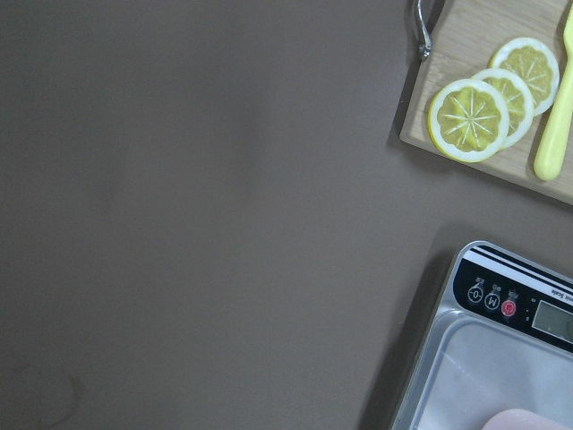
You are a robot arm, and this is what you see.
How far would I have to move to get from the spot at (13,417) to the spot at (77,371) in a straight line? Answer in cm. They're about 4.8 centimetres apart.
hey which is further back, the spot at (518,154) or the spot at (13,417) The spot at (518,154) lies farther out.
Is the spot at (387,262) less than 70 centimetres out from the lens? yes
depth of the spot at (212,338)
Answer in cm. It's 28.7 centimetres away.
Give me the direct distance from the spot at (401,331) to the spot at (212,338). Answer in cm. approx 13.9 centimetres
